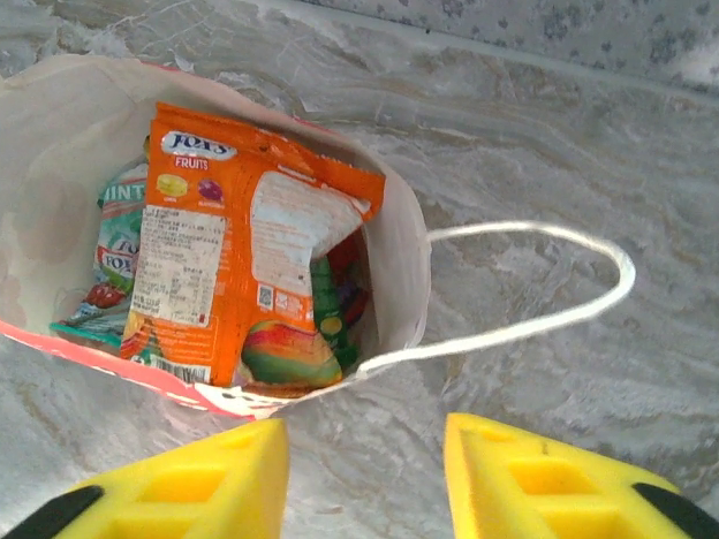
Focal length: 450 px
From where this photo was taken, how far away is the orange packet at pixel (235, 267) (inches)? Approximately 9.3 inches
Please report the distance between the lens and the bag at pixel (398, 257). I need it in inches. Approximately 9.3 inches
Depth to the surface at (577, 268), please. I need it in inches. Approximately 17.5 inches
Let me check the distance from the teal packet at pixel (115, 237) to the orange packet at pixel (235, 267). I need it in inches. Approximately 4.2 inches
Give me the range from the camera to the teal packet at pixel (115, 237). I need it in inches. Approximately 11.4 inches
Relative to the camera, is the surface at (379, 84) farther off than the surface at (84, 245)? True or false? True
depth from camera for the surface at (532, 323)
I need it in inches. Approximately 16.9 inches
